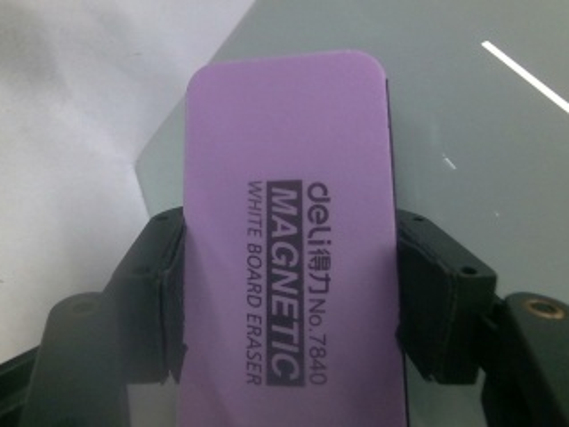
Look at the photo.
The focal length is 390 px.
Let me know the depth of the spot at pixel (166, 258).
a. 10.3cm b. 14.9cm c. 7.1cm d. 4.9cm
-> c. 7.1cm
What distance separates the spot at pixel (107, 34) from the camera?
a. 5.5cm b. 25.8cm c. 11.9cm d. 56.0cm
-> b. 25.8cm
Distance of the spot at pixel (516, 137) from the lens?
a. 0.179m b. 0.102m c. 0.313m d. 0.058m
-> b. 0.102m
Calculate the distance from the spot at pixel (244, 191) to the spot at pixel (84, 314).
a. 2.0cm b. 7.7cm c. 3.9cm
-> c. 3.9cm
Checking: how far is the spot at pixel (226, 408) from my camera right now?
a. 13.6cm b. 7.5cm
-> b. 7.5cm
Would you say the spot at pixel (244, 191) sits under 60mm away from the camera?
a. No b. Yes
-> a. No
